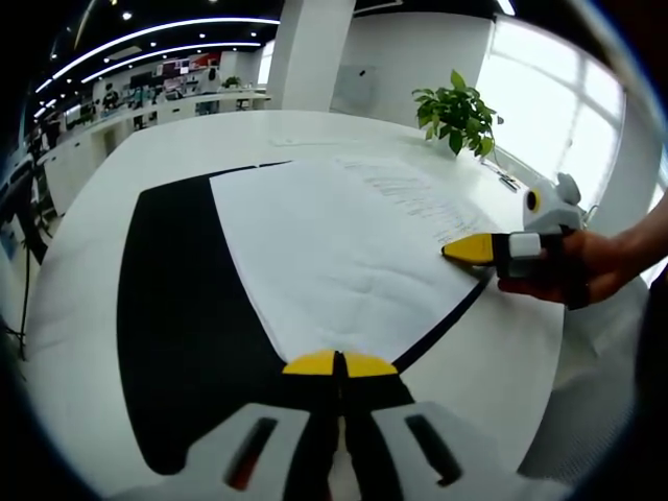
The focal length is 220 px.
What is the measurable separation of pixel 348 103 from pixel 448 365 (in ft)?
12.03

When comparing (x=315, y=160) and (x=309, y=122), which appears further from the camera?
(x=309, y=122)

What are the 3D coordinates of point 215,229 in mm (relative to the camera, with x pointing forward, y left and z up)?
(185, 115, 20)

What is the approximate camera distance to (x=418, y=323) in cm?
14.6

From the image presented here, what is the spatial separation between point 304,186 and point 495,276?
0.27 meters

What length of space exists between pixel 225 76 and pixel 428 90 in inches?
264.35

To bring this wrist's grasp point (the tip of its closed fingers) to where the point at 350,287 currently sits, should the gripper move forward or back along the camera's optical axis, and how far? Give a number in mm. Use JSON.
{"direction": "forward", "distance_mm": 46}

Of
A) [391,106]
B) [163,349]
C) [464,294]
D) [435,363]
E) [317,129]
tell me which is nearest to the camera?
[163,349]

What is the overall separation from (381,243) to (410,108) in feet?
9.45

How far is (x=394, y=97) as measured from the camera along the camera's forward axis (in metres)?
2.34

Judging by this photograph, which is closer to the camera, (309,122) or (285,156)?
(285,156)

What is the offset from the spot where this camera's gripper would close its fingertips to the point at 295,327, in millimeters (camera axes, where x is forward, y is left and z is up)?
(15, 29, 11)

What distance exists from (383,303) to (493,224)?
0.26 metres

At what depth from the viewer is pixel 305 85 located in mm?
2183

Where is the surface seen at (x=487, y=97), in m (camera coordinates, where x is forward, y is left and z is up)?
(1.506, -1.629, 1.651)

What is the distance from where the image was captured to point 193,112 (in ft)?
4.67

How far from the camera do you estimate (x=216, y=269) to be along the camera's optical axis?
0.15m

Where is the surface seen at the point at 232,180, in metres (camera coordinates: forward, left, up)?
(0.259, 0.139, 0.094)

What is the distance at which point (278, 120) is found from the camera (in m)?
0.63

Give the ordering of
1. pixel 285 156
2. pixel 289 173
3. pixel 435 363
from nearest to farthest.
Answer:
pixel 435 363
pixel 289 173
pixel 285 156

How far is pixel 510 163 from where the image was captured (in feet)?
5.30

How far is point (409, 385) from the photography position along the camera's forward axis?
0.12 meters

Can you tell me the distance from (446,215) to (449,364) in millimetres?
210

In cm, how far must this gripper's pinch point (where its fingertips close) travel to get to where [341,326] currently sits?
2.3

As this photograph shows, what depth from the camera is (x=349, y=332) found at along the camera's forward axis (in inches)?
5.28

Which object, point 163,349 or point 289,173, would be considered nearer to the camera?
point 163,349

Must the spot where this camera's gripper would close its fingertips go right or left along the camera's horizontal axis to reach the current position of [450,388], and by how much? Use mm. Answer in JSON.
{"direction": "right", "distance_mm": 74}
